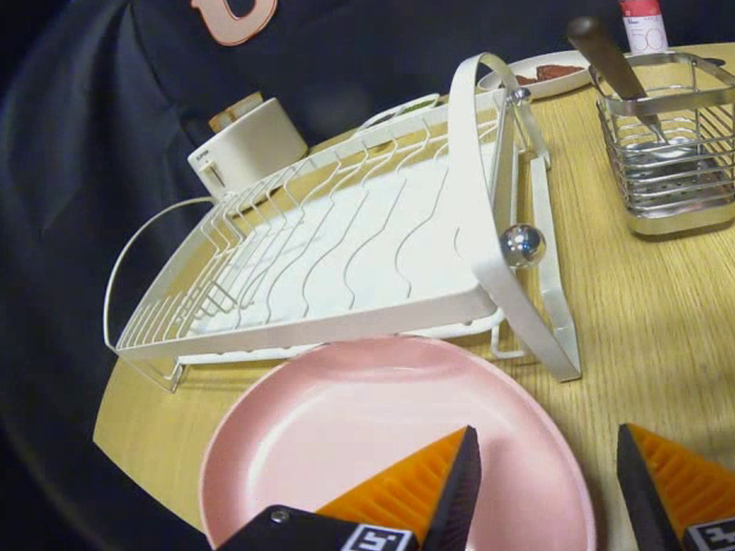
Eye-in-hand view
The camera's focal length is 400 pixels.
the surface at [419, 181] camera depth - 369 mm
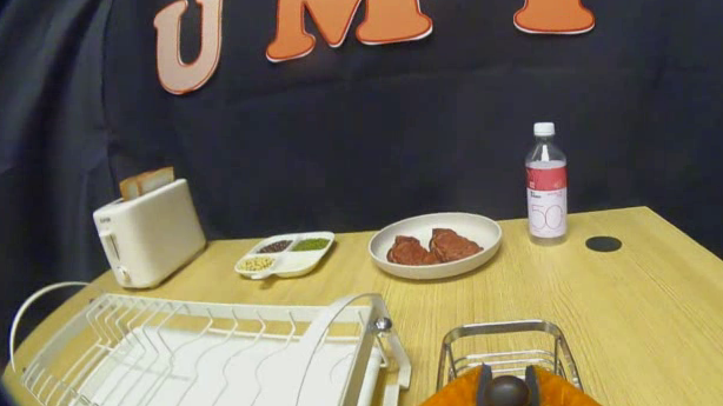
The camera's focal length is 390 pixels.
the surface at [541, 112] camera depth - 620 mm
